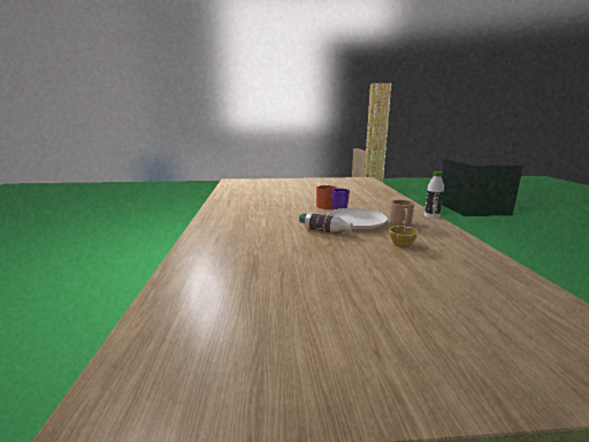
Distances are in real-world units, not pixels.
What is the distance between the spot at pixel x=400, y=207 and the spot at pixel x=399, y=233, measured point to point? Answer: around 13.8 cm
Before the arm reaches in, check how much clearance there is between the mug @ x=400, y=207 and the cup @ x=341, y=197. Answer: around 16.8 cm
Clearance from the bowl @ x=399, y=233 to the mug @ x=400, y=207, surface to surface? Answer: around 9.0 cm
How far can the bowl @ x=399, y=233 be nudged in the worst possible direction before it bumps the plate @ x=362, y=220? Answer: around 8.2 cm
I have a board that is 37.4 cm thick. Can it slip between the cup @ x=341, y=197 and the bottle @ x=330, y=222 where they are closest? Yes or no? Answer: no
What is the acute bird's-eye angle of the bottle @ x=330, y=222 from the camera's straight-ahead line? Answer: around 63 degrees
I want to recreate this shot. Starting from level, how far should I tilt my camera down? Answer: around 18 degrees
